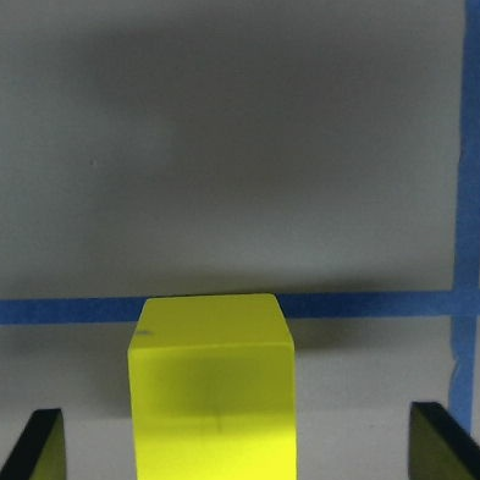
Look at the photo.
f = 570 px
Query: How far apart are the fingertips and the block at x=211, y=359, in metres? A rough figure will do.
Result: 0.02
